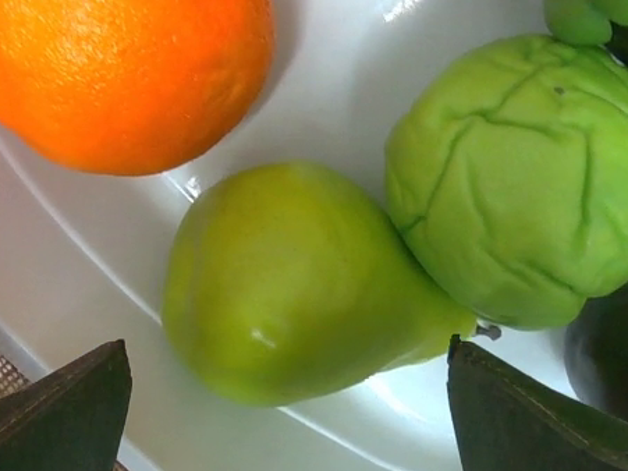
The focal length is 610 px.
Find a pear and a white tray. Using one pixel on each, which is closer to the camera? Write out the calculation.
Pear: pixel (252, 307), depth ≈ 14.7 cm
White tray: pixel (52, 241), depth ≈ 17.6 cm
Compare the depths: 14.7 < 17.6
Closer: pear
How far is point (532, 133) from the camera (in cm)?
12.2
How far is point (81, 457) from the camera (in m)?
0.116
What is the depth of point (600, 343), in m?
0.165
